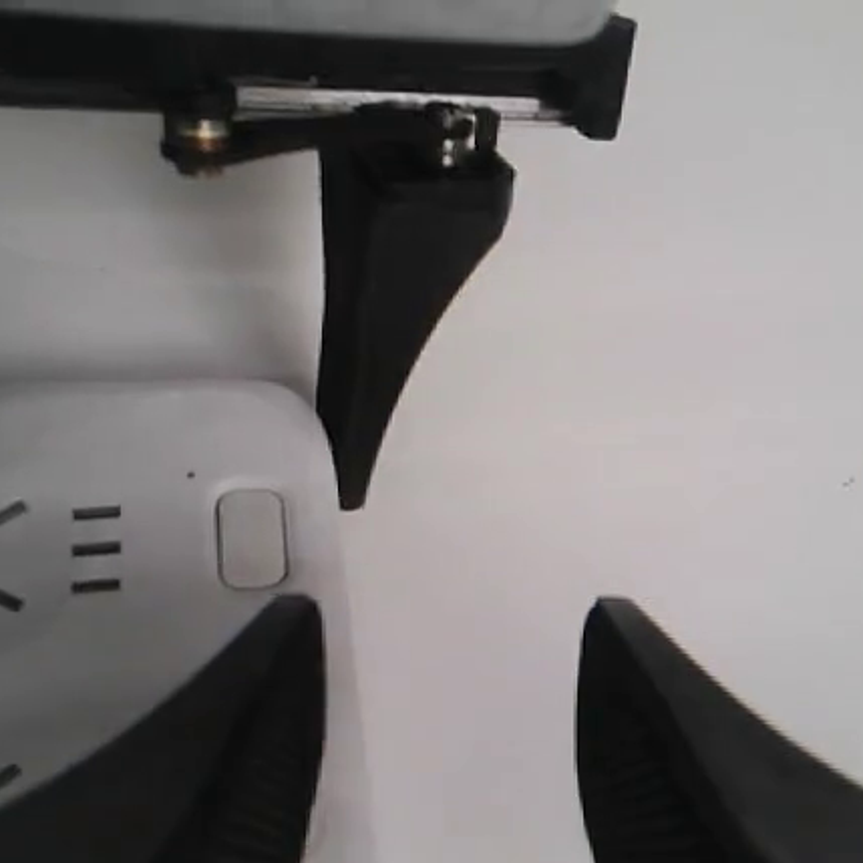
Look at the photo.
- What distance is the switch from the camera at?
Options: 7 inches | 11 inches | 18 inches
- 7 inches
